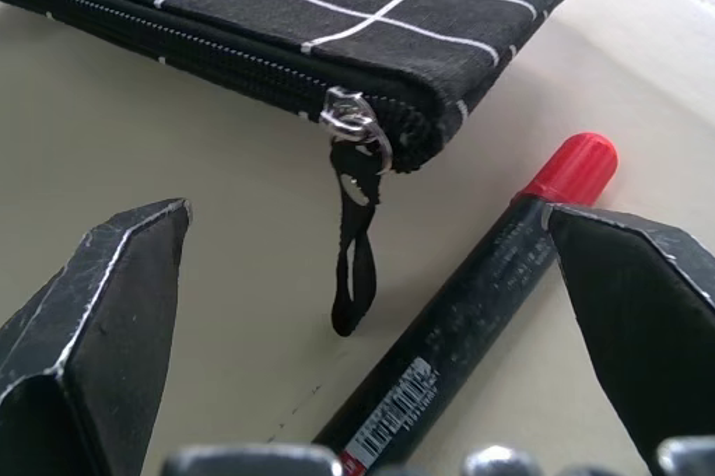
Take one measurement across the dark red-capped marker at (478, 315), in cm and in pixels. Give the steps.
Physical span ≈ 1.7 cm
Edges: (444, 286), (500, 333)
Span in pixels = √((500 − 444)² + (333 − 286)²) = 73 px
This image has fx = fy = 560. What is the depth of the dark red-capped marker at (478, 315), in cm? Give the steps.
Depth = focal length × physical span / span in pixels = 560 × 1.7 / 73 = 13.0 cm
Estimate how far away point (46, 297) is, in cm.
6.4
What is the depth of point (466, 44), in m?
0.130
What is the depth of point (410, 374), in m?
0.127
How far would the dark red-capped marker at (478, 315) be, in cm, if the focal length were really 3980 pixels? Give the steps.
Depth = focal length × physical span / span in pixels = 3980 × 1.7 / 73 = 92.7 cm
